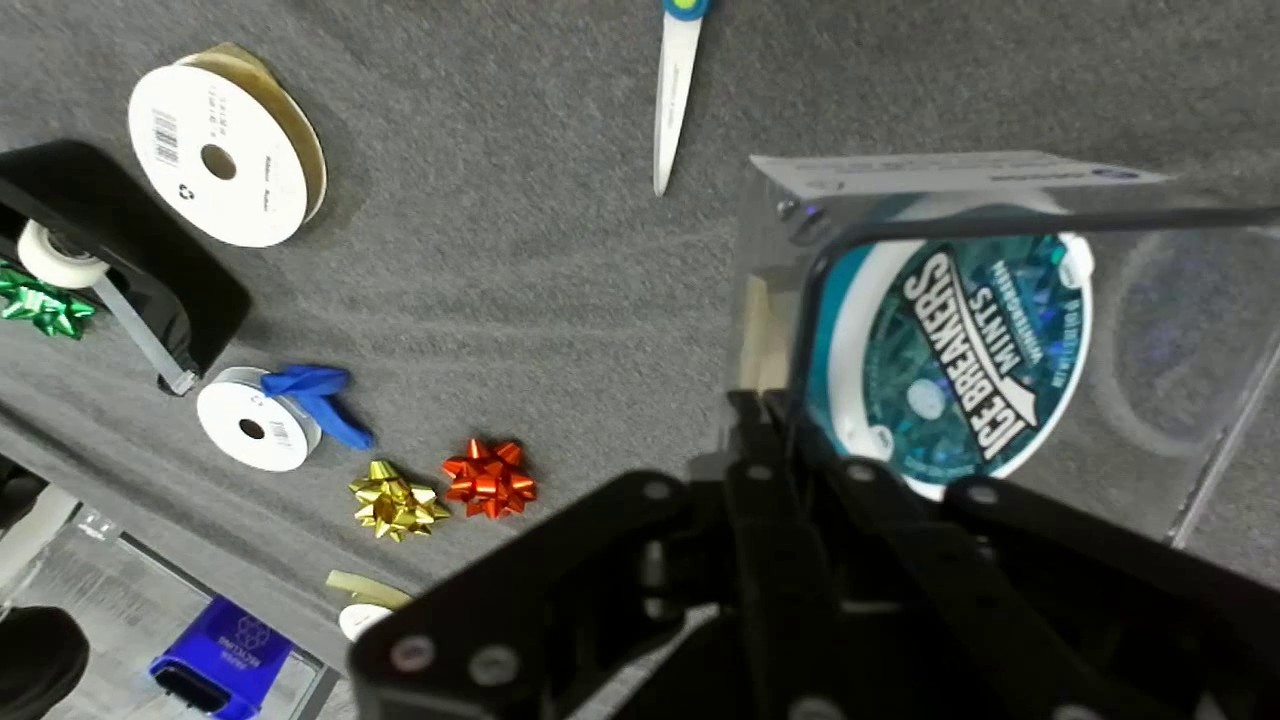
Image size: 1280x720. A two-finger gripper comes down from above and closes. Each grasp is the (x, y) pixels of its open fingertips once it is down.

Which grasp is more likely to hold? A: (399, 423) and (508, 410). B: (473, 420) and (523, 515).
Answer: B

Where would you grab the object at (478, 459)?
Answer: [[437, 445], [550, 501]]

